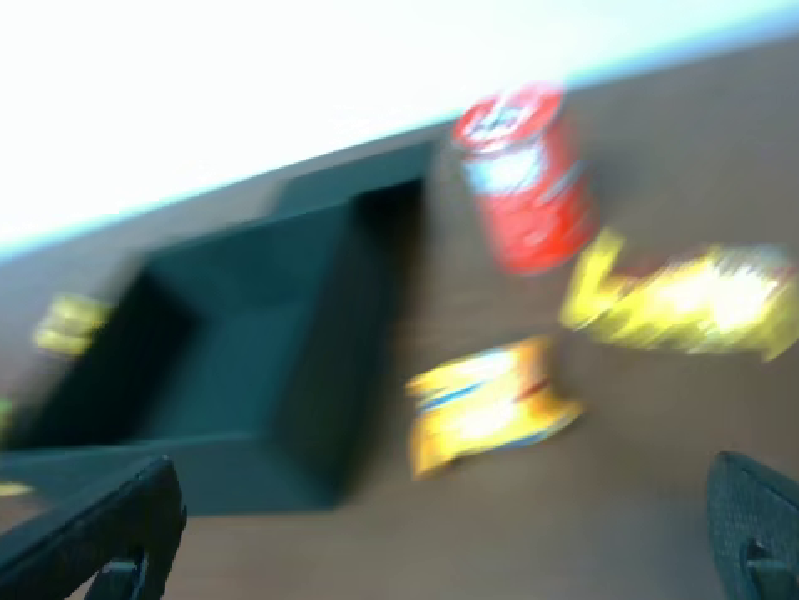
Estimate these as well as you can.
1. pointing at the container seen at (524, 167): required horizontal and vertical move
1) 5cm to the left / 1cm up
2) 5cm to the right / 1cm up
2
2. What depth does the camera see the yellow packet seen at (490, 406) at?
1) 27cm
2) 39cm
3) 57cm
4) 19cm
1
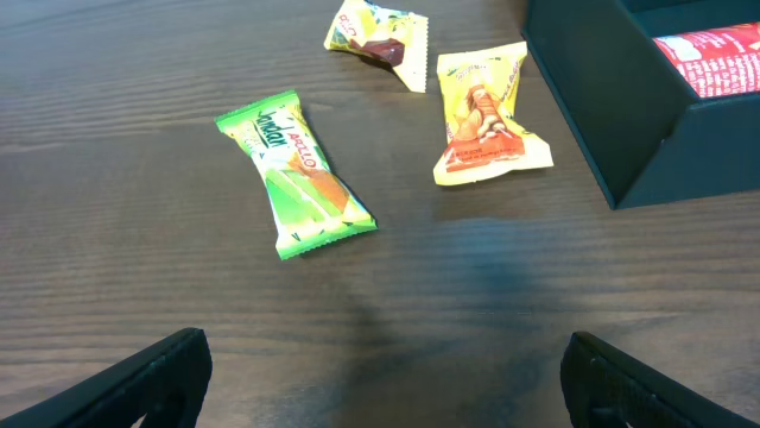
3. What depth does the camera see the green packet seen at (321, 213) at?
1) 10cm
2) 46cm
3) 21cm
3
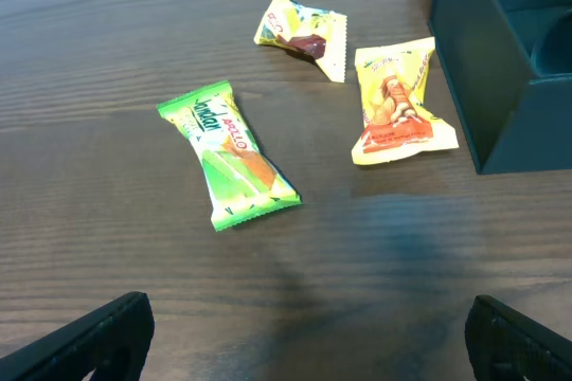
4. What depth does the camera see the green packet seen at (251, 191) at?
1) 45cm
2) 21cm
3) 10cm
4) 5cm
2
